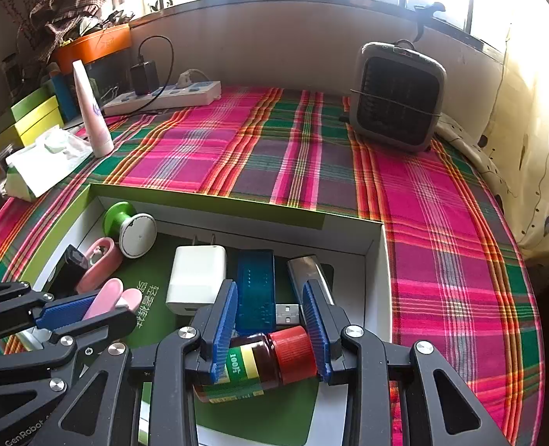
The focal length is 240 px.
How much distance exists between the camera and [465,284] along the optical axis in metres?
0.145

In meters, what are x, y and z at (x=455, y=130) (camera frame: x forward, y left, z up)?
(0.317, -0.327, 0.167)

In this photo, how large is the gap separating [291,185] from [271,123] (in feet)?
0.445

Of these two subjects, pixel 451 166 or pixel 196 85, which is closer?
pixel 451 166

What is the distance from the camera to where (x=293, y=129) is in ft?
0.964

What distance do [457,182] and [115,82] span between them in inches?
30.82

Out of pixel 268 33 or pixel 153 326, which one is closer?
pixel 153 326

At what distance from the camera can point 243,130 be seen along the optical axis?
288mm

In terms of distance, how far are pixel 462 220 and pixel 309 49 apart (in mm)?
401

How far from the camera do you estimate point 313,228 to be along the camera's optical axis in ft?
0.495

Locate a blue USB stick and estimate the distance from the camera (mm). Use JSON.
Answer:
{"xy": [255, 292], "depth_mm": 129}

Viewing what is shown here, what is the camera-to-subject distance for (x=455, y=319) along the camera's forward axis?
127 mm

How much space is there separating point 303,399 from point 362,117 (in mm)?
295

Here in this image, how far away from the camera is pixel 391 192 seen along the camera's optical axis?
215 millimetres

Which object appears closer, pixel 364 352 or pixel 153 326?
pixel 364 352

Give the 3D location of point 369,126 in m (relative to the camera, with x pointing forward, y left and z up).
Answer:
(0.268, -0.120, 0.121)

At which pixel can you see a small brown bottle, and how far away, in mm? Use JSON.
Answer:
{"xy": [265, 358], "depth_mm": 91}

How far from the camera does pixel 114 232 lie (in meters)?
0.148

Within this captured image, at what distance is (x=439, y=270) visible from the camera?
0.511 ft
